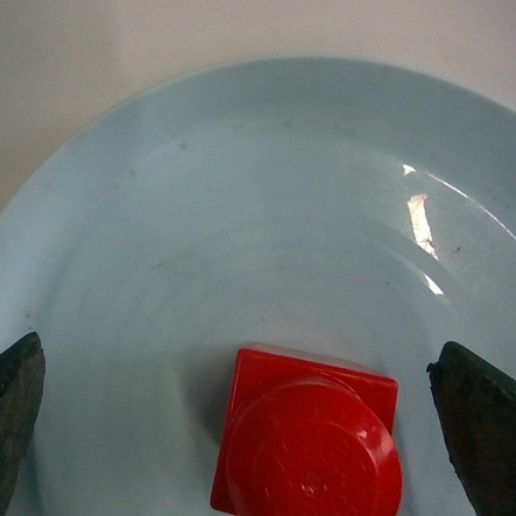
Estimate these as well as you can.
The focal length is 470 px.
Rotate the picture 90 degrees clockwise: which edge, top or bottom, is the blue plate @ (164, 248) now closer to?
Top
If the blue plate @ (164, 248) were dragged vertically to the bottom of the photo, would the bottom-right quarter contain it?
No
